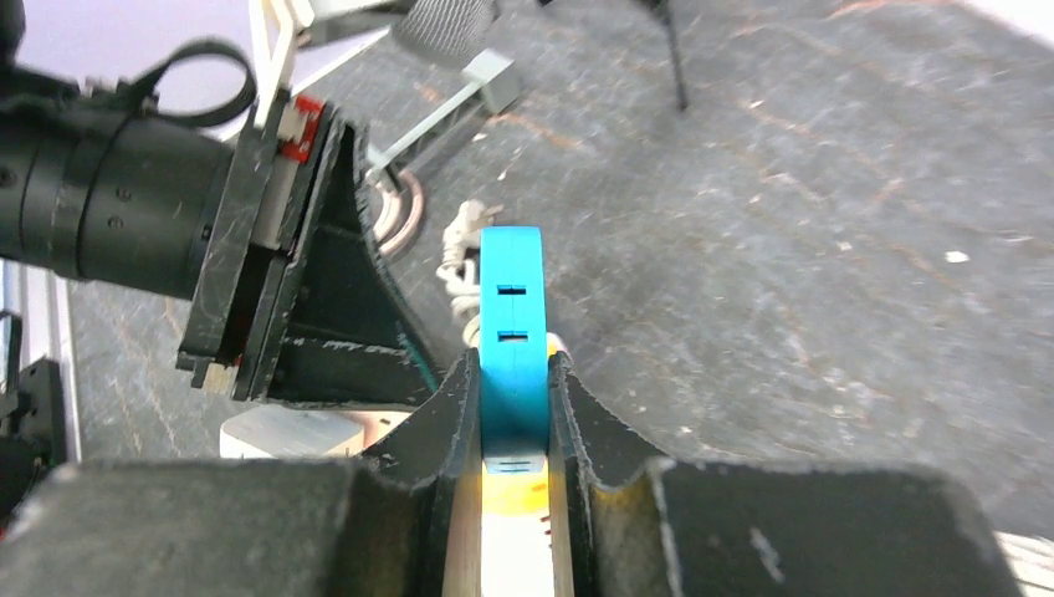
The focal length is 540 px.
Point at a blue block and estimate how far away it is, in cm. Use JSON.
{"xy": [513, 347], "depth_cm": 12.9}
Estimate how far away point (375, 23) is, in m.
0.205
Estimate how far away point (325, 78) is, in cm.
51.5
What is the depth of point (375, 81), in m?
0.494
